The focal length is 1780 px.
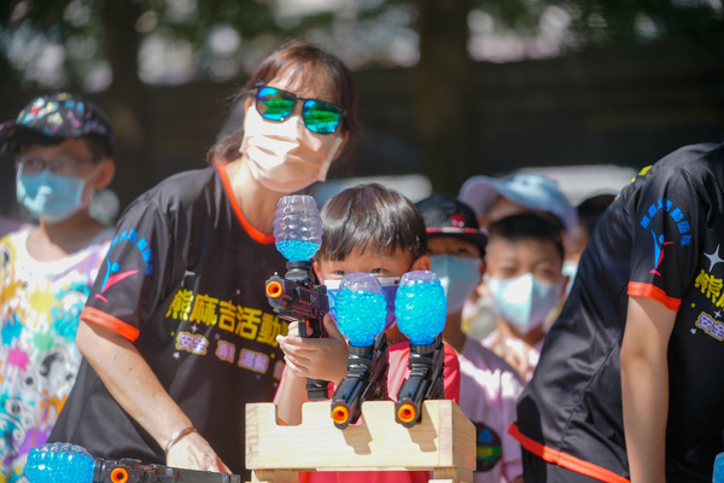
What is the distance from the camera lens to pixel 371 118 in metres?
17.5

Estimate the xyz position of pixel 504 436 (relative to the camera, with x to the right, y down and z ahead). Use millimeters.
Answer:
(549, 749, 6828)

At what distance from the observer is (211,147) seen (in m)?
7.10

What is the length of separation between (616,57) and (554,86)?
88cm

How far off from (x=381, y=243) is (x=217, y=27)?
43.0ft

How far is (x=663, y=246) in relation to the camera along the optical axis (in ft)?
16.0

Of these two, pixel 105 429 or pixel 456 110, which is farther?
pixel 456 110

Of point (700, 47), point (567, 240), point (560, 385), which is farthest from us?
point (700, 47)

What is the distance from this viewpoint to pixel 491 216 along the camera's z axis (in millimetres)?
9906

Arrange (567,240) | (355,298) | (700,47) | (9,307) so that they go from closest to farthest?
1. (355,298)
2. (9,307)
3. (567,240)
4. (700,47)

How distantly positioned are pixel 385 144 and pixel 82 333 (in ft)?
42.2

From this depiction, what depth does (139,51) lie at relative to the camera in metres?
16.9

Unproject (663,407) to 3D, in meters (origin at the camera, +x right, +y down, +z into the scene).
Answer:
(0.83, 0.46, 4.89)

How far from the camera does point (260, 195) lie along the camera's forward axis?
237 inches

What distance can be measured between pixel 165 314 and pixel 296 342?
1.69 metres

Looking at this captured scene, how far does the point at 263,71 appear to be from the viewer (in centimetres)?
617

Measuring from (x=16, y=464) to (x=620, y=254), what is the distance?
3098 millimetres

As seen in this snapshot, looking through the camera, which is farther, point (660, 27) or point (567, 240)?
point (660, 27)

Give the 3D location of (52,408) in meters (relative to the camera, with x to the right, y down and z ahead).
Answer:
(-1.28, 0.69, 7.37)

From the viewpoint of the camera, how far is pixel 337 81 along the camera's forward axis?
6.07 metres

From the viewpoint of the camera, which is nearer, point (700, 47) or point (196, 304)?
point (196, 304)

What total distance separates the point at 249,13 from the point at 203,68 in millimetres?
974

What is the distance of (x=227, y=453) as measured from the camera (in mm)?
5797
